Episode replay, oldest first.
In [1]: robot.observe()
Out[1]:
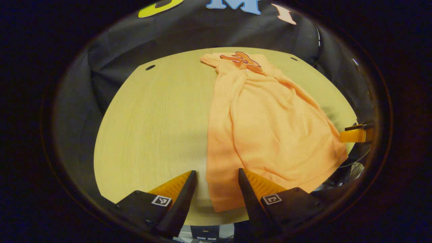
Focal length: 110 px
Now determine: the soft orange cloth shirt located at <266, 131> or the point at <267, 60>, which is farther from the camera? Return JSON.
{"result": "point at <267, 60>"}
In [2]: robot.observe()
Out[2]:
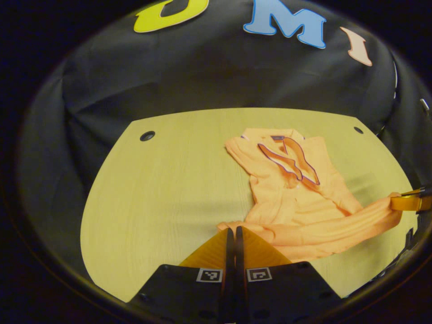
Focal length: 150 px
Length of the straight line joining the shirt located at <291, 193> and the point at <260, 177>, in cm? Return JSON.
{"result_cm": 8}
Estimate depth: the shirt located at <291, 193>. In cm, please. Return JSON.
{"result_cm": 25}
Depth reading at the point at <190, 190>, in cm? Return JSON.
{"result_cm": 30}
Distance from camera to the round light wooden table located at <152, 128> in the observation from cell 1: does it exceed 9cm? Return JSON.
{"result": true}
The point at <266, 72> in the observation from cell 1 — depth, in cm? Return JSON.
{"result_cm": 29}
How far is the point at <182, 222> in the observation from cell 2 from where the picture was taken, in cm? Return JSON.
{"result_cm": 25}
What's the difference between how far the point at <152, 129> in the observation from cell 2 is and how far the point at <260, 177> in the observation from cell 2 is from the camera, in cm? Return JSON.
{"result_cm": 21}
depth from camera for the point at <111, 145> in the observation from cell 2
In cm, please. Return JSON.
{"result_cm": 67}
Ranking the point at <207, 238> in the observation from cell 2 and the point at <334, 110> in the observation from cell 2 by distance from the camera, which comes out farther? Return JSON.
{"result": "point at <334, 110> in the observation from cell 2"}
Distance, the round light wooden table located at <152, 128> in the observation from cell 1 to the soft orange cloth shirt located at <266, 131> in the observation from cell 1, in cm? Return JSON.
{"result_cm": 24}
